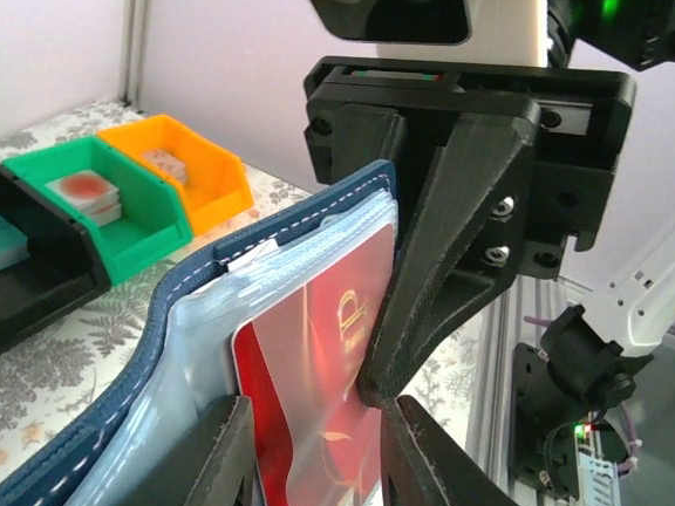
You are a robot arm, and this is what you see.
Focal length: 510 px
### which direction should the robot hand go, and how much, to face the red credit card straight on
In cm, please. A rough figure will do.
0 cm left, then 1 cm up

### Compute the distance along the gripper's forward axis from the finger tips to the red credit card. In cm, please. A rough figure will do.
1 cm

